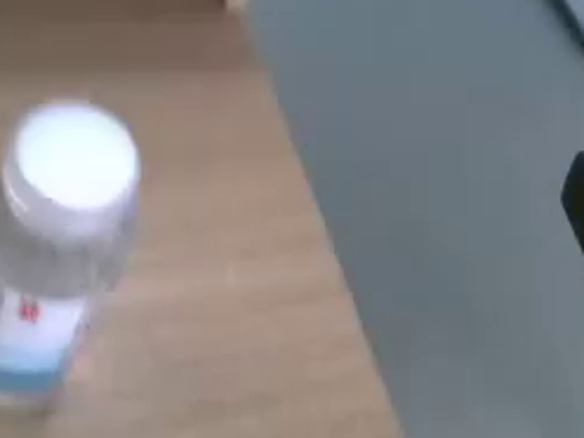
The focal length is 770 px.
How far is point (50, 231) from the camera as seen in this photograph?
9.67 inches

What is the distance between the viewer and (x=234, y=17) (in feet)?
1.850

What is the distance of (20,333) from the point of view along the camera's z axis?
0.290 m

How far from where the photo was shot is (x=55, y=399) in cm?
38.0
